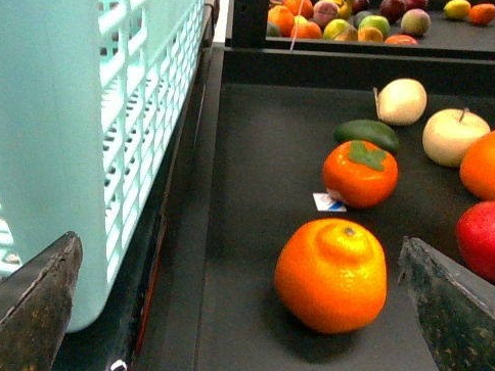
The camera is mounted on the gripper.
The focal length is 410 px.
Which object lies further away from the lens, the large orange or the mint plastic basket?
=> The large orange.
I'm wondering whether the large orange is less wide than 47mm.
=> Nope.
